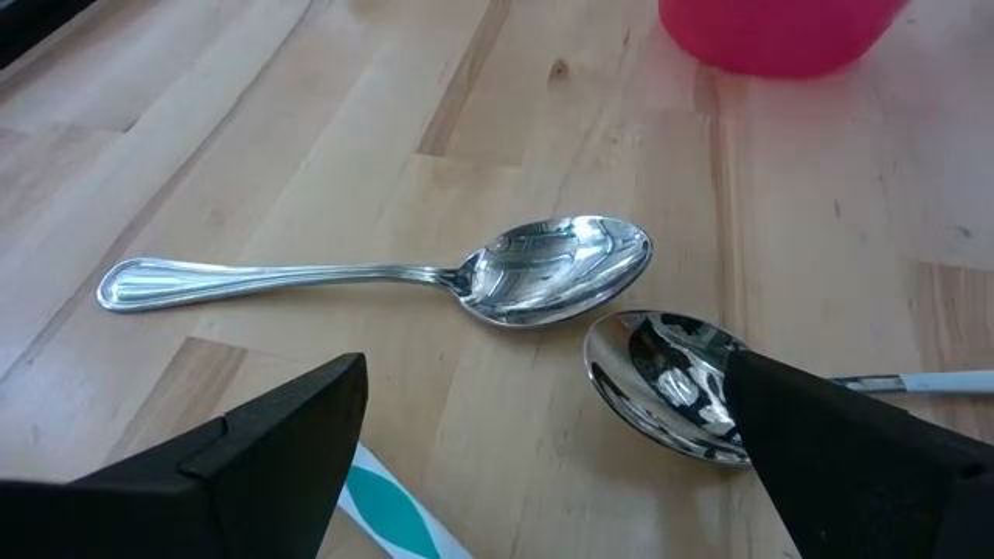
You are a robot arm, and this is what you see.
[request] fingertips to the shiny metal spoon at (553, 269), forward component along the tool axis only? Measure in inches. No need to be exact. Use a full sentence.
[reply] To be level with the shiny metal spoon at (553, 269), the gripper must still advance 2 in.
